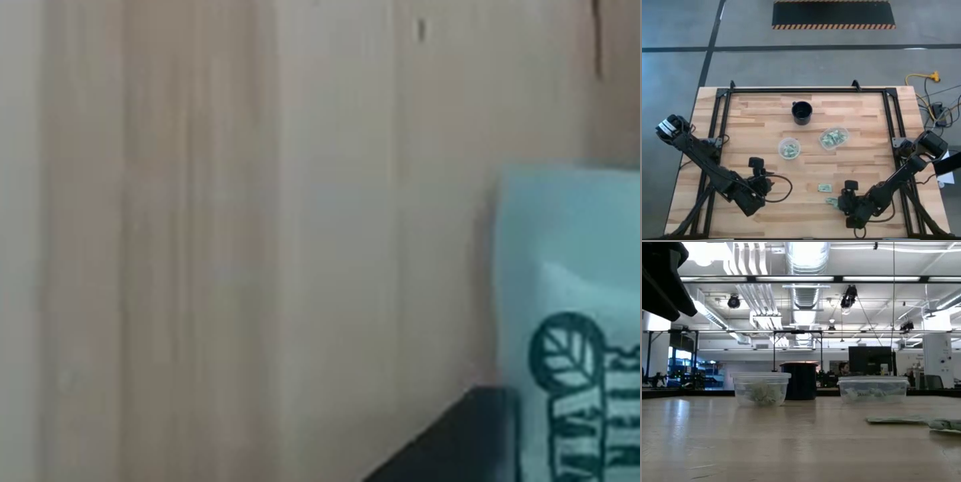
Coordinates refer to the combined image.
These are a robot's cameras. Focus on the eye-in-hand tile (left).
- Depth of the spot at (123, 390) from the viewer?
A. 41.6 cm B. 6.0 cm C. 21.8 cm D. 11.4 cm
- D.
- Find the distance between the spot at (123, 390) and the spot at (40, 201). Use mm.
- 22 mm
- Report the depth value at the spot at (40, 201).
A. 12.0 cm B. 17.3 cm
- A.
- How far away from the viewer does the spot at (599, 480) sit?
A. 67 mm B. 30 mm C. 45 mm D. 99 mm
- D.
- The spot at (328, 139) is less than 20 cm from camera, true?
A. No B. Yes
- B.
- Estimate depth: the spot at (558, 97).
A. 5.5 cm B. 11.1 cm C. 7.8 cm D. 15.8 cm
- B.
